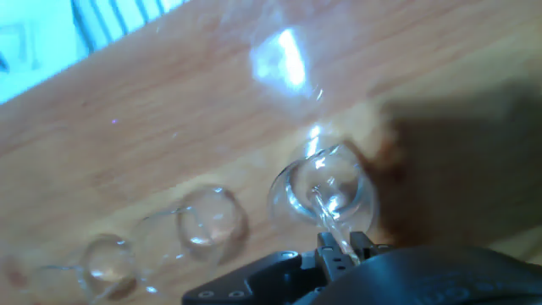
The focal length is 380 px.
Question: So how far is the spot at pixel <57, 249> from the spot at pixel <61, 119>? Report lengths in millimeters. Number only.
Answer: 136

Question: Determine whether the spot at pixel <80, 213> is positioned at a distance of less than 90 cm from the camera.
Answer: Yes

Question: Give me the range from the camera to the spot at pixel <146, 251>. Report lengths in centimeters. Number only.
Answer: 40.8

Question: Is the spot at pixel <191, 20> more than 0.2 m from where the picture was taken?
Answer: Yes

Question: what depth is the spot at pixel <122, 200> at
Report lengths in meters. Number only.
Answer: 0.407

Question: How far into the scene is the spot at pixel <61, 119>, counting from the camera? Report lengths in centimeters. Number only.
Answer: 40.6

